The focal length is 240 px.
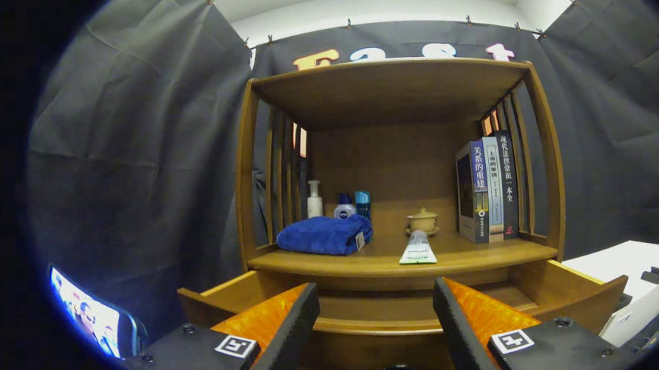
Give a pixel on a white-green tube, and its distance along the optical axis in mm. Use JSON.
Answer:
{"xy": [418, 251], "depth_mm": 379}

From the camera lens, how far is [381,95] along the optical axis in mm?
510

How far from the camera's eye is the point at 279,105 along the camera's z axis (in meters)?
0.555

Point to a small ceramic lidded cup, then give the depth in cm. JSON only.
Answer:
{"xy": [422, 221], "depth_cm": 58.0}

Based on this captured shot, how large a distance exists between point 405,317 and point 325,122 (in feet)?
2.012

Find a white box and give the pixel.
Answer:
(636, 275)

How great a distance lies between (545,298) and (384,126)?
0.683 m

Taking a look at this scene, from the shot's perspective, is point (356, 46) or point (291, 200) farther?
point (356, 46)

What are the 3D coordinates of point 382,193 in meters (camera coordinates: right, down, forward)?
(0.157, 0.031, 0.717)

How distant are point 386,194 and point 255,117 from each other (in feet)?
1.477

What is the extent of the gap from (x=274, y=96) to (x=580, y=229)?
142.4cm

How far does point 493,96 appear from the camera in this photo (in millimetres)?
441

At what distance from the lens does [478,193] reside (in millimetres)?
433

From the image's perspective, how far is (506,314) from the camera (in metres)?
0.074

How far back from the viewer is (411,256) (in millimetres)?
368

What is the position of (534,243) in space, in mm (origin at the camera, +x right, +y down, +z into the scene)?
(388, 133, 332)

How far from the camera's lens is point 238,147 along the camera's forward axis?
43.4cm

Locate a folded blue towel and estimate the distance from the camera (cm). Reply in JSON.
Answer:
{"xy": [325, 235], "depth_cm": 47.1}

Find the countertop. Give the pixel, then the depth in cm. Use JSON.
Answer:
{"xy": [481, 254], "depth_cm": 34.8}

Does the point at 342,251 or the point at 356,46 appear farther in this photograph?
the point at 356,46

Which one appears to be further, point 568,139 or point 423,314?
point 568,139

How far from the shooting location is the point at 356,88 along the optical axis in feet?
1.561

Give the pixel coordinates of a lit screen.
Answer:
(87,319)
